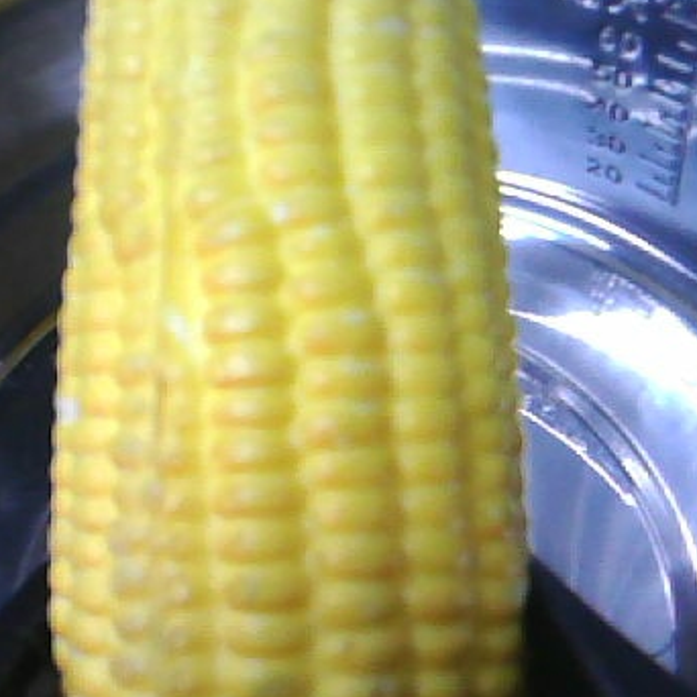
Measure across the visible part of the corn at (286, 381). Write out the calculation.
Physical span ~ 4.4 cm
Endpoints: (58, 381), (512, 381)
Span in pixels = 512 - 58 = 454 px
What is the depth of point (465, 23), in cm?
10.2
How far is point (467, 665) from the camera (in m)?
0.086
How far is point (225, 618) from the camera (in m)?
0.082
